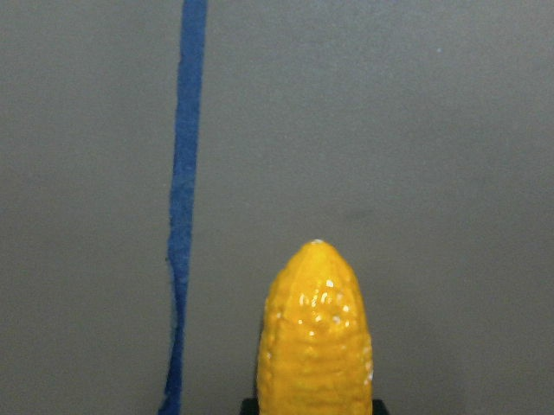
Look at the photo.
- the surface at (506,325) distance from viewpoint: 15 cm.
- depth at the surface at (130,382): 16 cm.
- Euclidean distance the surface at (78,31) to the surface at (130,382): 14 cm.
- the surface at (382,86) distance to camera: 15 cm.
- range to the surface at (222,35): 16 cm.
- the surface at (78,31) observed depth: 16 cm.
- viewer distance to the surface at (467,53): 15 cm.
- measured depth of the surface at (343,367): 12 cm.
